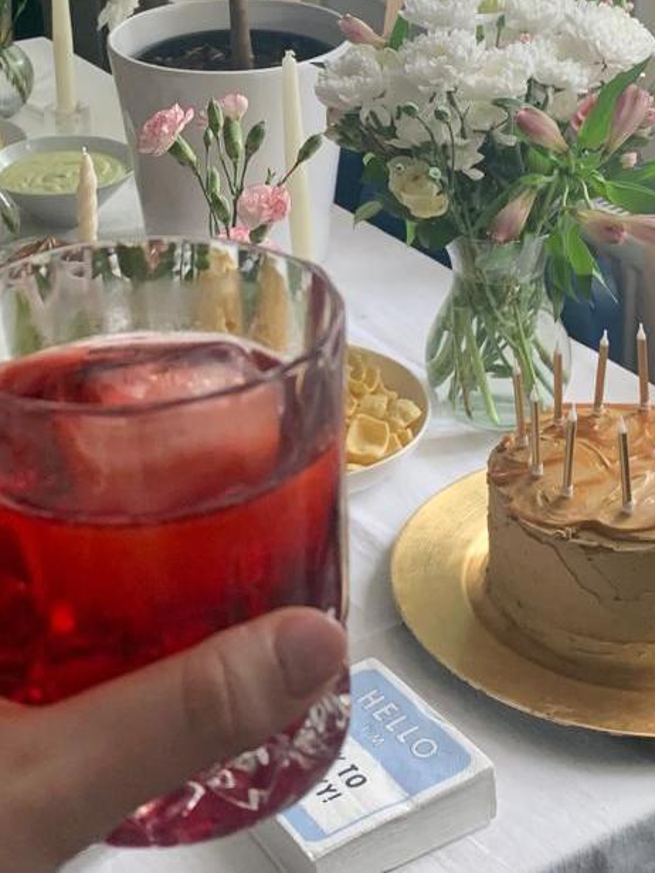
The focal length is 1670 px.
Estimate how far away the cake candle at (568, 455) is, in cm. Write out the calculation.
Edge pixels: (571, 413), (565, 499)
Physical size ≈ 4.7 cm
Apparent size = sqrt((571 - 565)^2 + (499 - 413)^2) = 86 px
Distance from the camera = focal length * physical size / apparent size = 1670 * 4.7 / 86 = 91.3 cm
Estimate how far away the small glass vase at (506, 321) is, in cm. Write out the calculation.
Edge pixels: (497, 243), (497, 431)
Physical size ≈ 13.4 cm
Apparent size = 431 - 243 = 188 px
Distance from the camera = focal length * physical size / apparent size = 1670 * 13.4 / 188 = 119.0 cm
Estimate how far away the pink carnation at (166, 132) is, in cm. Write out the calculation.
Edge pixels: (182, 107), (142, 153)
Physical size ≈ 4.3 cm
Apparent size = sqrt((182 - 142)^2 + (153 - 107)^2) = 61 px
Distance from the camera = focal length * physical size / apparent size = 1670 * 4.3 / 61 = 117.7 cm
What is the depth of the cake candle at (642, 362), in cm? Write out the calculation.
Edge pixels: (640, 324), (645, 411)
Physical size ≈ 5.3 cm
Apparent size = sqrt((645 - 640)^2 + (411 - 324)^2) = 87 px
Distance from the camera = focal length * physical size / apparent size = 1670 * 5.3 / 87 = 101.7 cm
